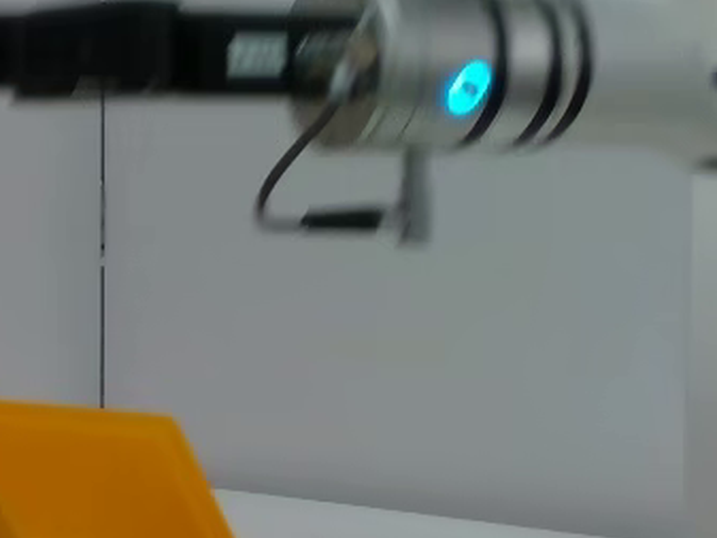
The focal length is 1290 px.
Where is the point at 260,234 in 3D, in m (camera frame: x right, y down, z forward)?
(-0.066, -0.023, 0.873)

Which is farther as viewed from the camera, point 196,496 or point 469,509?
point 469,509

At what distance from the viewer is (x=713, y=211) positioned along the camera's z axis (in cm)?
226.6

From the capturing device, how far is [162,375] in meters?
0.892

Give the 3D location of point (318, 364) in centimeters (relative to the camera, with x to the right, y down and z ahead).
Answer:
(-2.7, 6.4, 86.9)

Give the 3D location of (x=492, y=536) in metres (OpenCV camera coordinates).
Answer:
(0.077, 0.157, 0.783)

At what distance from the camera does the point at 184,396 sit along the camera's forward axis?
890 mm

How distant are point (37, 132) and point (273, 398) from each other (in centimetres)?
23.8

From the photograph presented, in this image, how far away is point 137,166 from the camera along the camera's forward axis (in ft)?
2.913

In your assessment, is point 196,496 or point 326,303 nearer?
point 196,496

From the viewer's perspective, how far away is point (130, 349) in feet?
2.943

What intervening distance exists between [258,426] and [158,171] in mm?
188

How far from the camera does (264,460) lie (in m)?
0.880

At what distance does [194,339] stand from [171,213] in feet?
0.289

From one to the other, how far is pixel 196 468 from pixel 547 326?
35.0 centimetres

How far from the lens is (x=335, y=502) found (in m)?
0.867

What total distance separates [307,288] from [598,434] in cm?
20.5

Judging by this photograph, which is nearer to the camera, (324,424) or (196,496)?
(196,496)

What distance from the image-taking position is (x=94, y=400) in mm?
897

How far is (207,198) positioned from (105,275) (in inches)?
3.66

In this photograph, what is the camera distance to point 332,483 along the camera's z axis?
2.852ft
